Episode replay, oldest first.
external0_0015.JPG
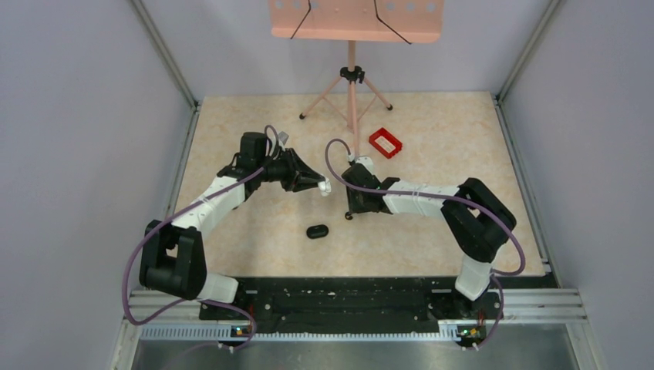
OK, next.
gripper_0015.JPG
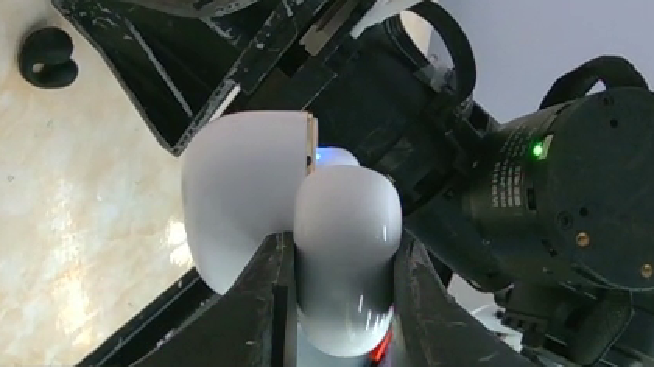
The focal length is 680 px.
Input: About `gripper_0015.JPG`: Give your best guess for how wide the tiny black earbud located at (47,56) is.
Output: About 0.020 m
